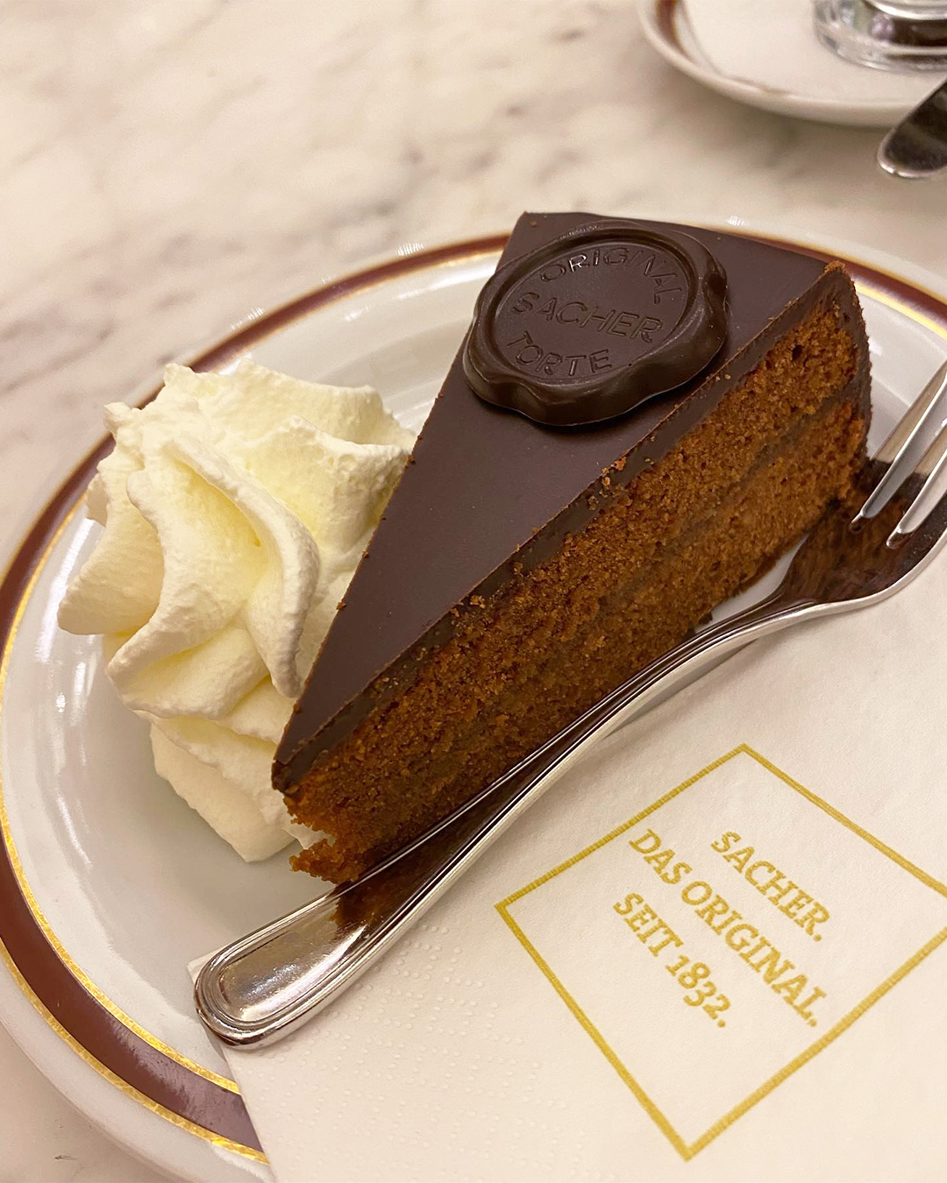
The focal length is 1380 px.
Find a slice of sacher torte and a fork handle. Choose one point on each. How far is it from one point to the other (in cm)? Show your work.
Slice of sacher torte: at (572, 507), depth ≈ 18.2 cm
Fork handle: at (426, 867), depth ≈ 17.7 cm
Difference across the image ≈ 5.0 cm
Depth difference = 18.2 - 17.7 = 0.5 cm
Distance = √(difference across the image² + depth difference²) = √(5.0² + 0.5²) = 5.0 cm
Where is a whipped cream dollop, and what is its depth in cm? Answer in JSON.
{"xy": [230, 570], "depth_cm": 18.8}
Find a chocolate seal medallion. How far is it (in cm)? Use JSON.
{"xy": [597, 323], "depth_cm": 19.5}
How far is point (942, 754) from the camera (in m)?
0.168
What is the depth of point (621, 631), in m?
0.202
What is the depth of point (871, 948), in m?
0.155
